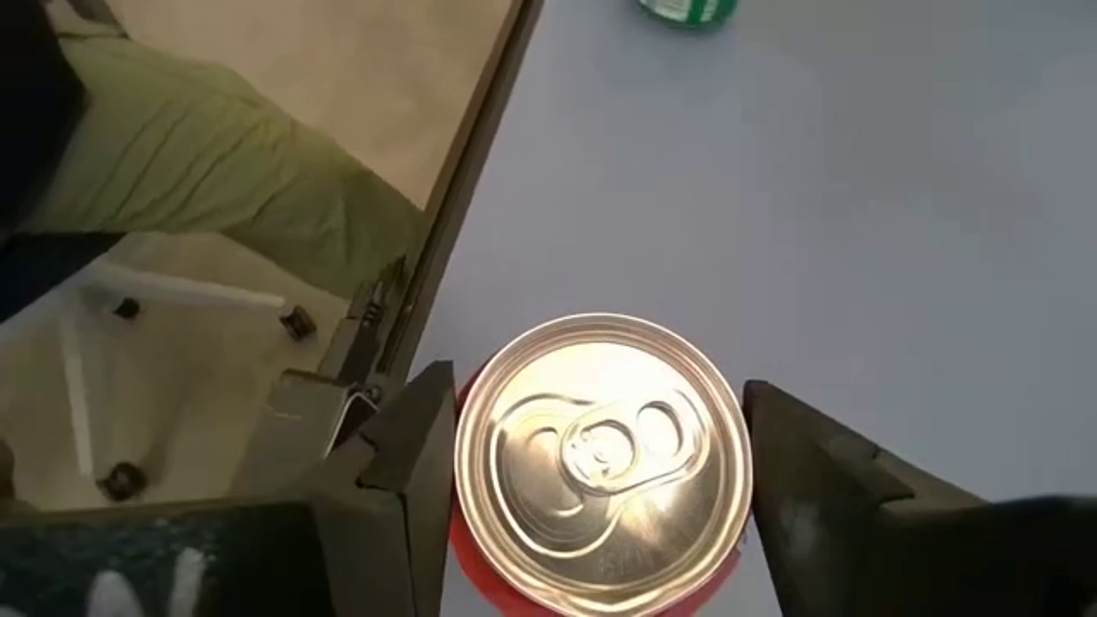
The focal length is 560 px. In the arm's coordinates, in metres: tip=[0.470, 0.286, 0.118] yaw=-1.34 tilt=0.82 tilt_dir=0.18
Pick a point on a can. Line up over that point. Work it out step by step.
Can: at (604, 446)
Going straight down, the gripper lands at: (607, 405)
Offset right in the image ≈ -0.003 m
Offset up in the image ≈ -0.012 m
Image right, in the arm's axes = (cos(yaw), sin(yaw)) = (cos(-1.34), sin(-1.34)) = (0.229, -0.973)
Image up, in the arm's axes = (-sin(yaw), cos(yaw)) = (0.973, 0.229)
Move = offset right · image right + offset up · image up = -0.003 · (0.229, -0.973) + (-0.012) · (0.973, 0.229) = (-0.012, 0.000) m
New position = tip + move = (0.470, 0.286) + (-0.012, 0.000) = (0.458, 0.286) m
Length of the move = √((-0.012)² + 0.000²) = 0.012 m
Lined up to begin with (within 0.02 m)? 0.012 < 0.02, so yes
